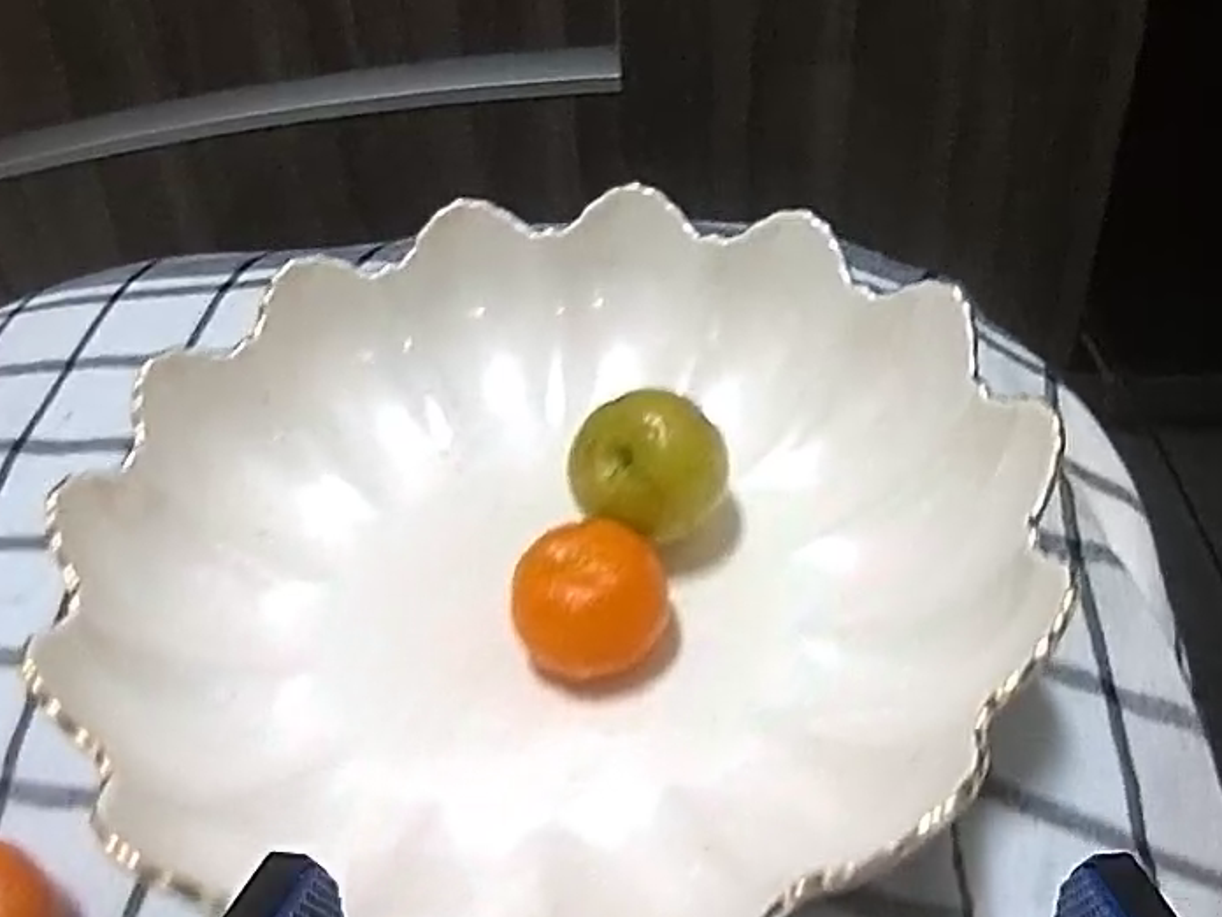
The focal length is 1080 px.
vertically in the picture, does the orange seen at (x=590, y=608) go down or up to reach the green fruit seen at (x=648, y=466)?
up
which way does the white scalloped bowl seen at (x=278, y=656) need to move to get to the orange seen at (x=590, y=608)? left or right?
right
The white scalloped bowl seen at (x=278, y=656) stays put; if you carried the green fruit seen at (x=648, y=466) there, would you move it right or left across the image?
left
Is the orange seen at (x=590, y=608) too wide to fit in the gripper, which opens to 0.094 metres? Return a boolean.
False
